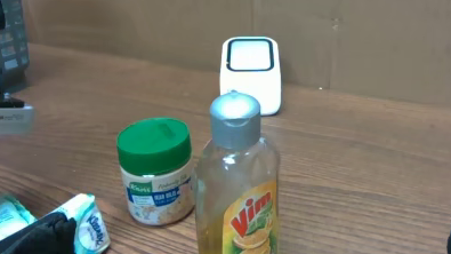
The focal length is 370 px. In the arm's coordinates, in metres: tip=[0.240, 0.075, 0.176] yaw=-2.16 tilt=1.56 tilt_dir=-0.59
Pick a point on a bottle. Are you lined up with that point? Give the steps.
Bottle: at (236, 168)
Spot straight below the gripper: below the image
Offset right in the image ≈ -0.022 m
Offset up in the image ≈ 0.116 m
Image right, in the arm's axes = (cos(yaw), sin(yaw)) = (cos(-2.16), sin(-2.16)) = (-0.556, -0.831)
Image up, in the arm's axes = (-sin(yaw), cos(yaw)) = (0.831, -0.556)
Move = offset right × image right + offset up × image up = -0.022 × (-0.556, -0.831) + 0.116 × (0.831, -0.556) = (0.109, -0.046) m
Goal = tip + move = (0.240, 0.075) + (0.109, -0.046) = (0.349, 0.029) m
Distance to move = √(0.109² + (-0.046)²) = 0.118 m
Lined up (within 0.02 m)? 0.118 ≥ 0.02, so no
